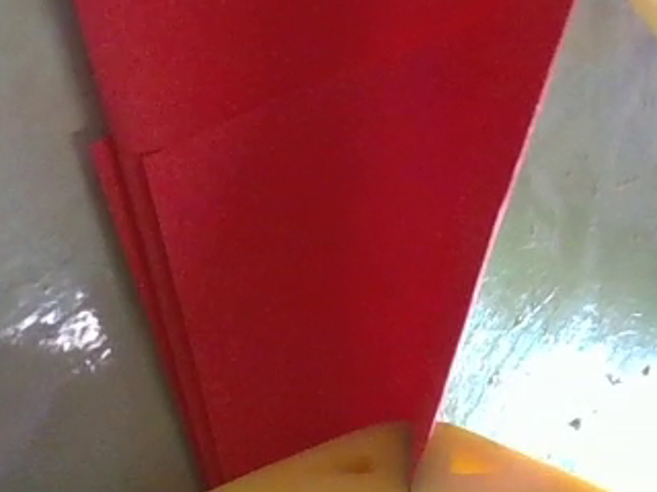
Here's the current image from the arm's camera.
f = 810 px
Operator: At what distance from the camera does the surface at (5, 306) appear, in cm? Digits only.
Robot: 6.8
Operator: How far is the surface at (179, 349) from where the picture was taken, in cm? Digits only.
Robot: 8.1
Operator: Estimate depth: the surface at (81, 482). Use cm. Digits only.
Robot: 7.6
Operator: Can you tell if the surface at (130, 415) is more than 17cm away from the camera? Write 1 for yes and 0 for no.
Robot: 0
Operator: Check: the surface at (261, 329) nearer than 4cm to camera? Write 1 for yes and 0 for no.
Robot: 0
